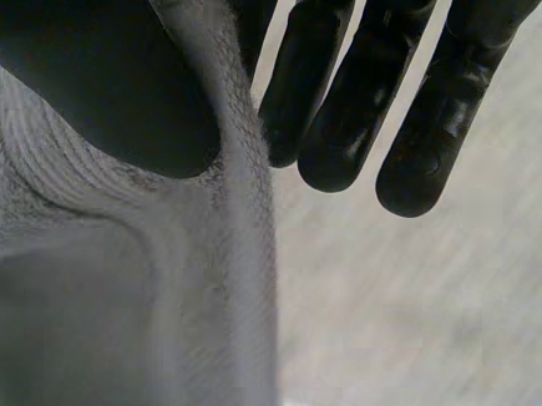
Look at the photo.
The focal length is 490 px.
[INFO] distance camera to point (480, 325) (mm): 535
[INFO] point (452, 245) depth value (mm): 550
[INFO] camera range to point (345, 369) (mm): 579
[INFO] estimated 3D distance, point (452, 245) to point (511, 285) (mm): 72
